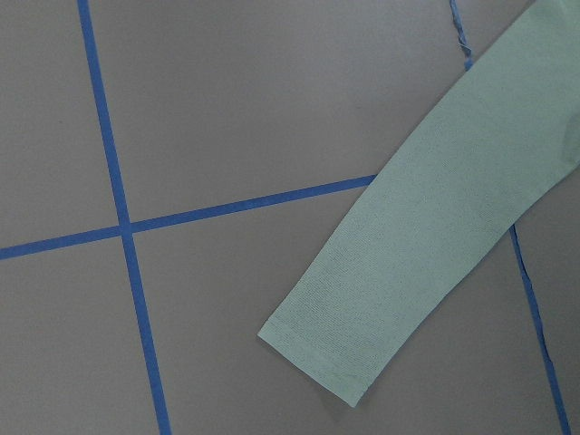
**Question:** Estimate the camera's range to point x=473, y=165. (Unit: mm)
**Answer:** About 467mm from the camera.

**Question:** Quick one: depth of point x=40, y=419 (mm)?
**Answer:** Roughly 366mm.

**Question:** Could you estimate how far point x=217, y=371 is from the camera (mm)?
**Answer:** Estimated at 396mm.

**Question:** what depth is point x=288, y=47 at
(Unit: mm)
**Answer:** Close to 447mm.

